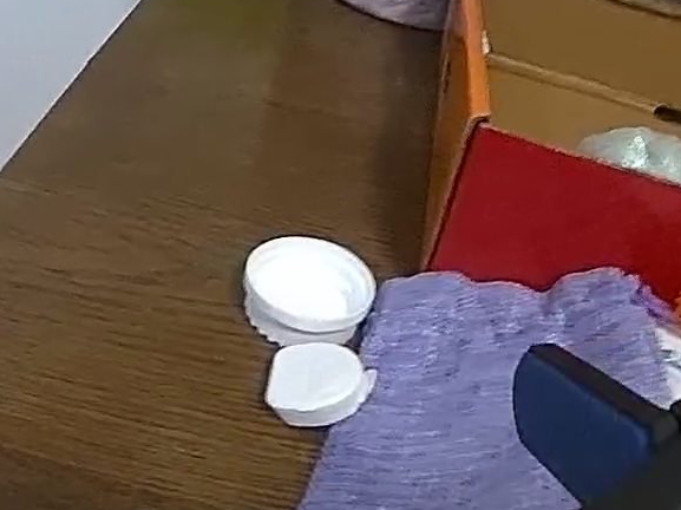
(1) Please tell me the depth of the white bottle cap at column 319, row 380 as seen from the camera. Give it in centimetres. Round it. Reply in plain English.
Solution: In this image, the depth of the white bottle cap at column 319, row 380 is roughly 25 centimetres.
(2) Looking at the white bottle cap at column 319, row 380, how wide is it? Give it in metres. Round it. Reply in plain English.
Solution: The estimated width of the white bottle cap at column 319, row 380 is 0.03 metres.
